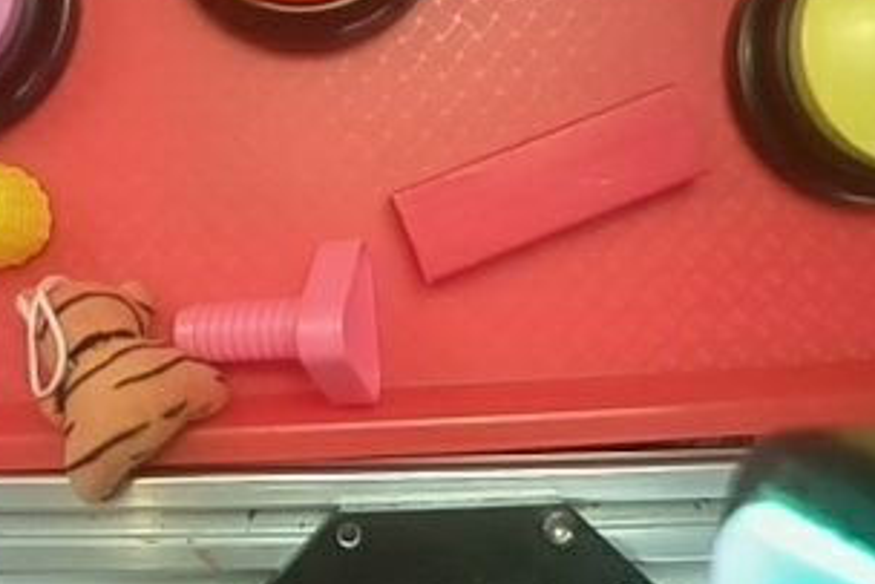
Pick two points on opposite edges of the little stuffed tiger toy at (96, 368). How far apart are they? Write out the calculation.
Actual span ≈ 5.9 cm
Edge pixels: (35, 289), (161, 451)
Span in the image = √((161 - 35)² + (451 - 289)²) = 205 px
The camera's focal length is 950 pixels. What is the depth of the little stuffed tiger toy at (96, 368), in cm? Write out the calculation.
Depth = focal length · actual span / span in the image = 950 · 5.9 / 205 = 27.3 cm
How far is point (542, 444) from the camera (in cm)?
28.2
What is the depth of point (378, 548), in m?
0.270
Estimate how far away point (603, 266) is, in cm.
29.4
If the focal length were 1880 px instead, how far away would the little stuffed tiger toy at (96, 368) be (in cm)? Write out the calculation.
Depth = focal length · actual span / span in the image = 1880 · 5.9 / 205 = 54.1 cm
